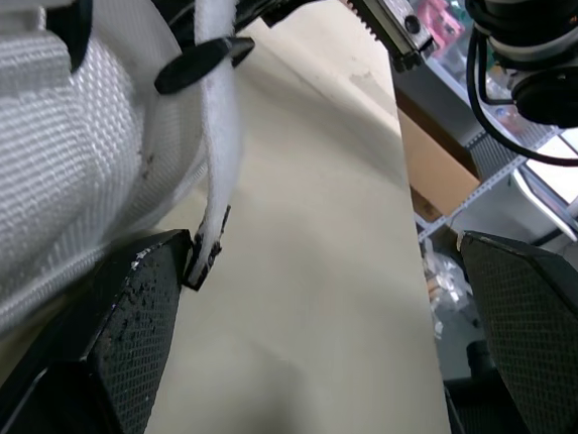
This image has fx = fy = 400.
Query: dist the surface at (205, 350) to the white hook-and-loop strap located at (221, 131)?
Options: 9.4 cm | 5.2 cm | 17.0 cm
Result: 5.2 cm
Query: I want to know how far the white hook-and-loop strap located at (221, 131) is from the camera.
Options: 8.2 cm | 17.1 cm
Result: 8.2 cm
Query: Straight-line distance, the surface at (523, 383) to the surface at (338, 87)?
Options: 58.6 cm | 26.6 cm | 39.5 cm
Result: 26.6 cm
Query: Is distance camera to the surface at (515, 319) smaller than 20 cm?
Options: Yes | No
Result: Yes
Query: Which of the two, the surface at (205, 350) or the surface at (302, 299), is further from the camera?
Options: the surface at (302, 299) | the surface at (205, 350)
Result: the surface at (302, 299)
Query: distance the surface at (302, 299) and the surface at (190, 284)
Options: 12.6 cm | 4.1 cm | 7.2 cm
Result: 4.1 cm
